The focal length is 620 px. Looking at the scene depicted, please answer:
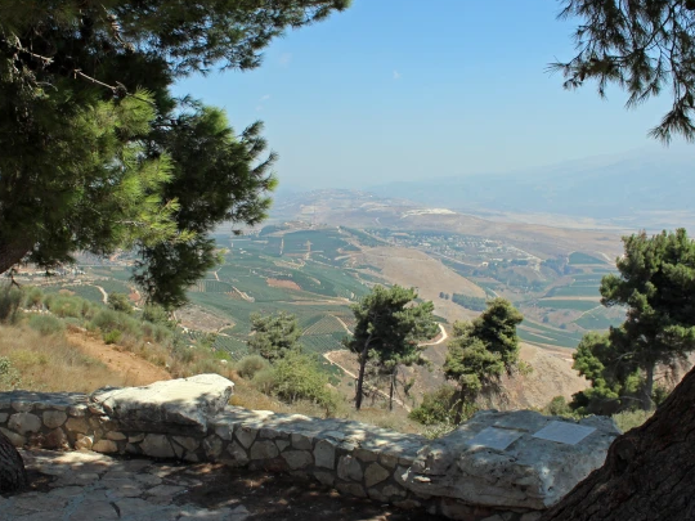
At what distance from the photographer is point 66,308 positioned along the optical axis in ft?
52.2

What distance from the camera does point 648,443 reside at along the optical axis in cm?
234

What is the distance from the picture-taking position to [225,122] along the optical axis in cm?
666

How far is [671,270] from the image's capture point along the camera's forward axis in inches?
698

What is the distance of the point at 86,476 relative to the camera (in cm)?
505

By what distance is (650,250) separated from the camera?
1829 cm

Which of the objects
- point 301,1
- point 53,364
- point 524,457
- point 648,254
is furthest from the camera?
point 648,254

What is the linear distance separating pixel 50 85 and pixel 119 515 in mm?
3110

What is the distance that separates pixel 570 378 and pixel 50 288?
28.6 metres

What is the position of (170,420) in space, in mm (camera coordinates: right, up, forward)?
(-1554, -1398, 5361)

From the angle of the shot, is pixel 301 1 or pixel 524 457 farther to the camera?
pixel 301 1

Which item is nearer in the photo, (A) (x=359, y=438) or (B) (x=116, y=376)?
(A) (x=359, y=438)

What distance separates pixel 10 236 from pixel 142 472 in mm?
2225

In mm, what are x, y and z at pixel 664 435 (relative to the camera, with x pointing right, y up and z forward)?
(1164, -643, 2303)

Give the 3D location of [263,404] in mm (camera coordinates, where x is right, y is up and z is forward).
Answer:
(-1337, -2273, 9691)

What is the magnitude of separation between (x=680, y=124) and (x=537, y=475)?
2.35 m

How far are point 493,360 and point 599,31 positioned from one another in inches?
662

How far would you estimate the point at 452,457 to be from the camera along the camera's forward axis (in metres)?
4.07

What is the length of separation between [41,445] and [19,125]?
317 cm

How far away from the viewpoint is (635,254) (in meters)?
18.5

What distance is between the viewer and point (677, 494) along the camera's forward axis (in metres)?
2.25

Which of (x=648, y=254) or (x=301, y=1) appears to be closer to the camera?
(x=301, y=1)

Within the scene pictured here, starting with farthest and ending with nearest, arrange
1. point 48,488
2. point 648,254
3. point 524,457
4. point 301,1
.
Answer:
point 648,254 > point 301,1 > point 48,488 > point 524,457
